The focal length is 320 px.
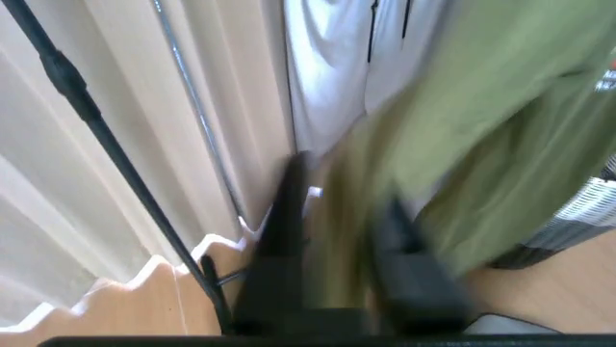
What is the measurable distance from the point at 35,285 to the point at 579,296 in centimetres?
161.6

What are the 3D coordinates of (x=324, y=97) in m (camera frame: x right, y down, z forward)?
(0.050, -0.187, 0.758)

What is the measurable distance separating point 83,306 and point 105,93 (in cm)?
77.5

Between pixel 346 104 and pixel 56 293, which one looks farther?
pixel 56 293

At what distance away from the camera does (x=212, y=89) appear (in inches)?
29.55

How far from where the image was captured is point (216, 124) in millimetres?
813

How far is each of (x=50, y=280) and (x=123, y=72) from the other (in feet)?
2.27

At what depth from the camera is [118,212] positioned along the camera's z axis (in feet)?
3.04

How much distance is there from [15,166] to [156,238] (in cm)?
44.4

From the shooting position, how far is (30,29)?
0.37m

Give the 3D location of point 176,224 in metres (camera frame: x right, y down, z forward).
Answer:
(-0.422, 0.162, 1.035)

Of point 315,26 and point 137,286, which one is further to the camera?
point 137,286

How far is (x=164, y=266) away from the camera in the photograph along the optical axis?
113.1 centimetres

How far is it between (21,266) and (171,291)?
0.41 m

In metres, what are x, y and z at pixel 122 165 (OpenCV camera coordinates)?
(-0.309, -0.017, 0.531)

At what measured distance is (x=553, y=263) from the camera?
1.00 metres

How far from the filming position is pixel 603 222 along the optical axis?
73.7 centimetres

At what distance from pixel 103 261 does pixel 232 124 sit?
2.015 ft

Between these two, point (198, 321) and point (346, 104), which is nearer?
point (346, 104)

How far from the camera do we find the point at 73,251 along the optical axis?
36.72 inches

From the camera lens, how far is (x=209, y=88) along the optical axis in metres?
0.74
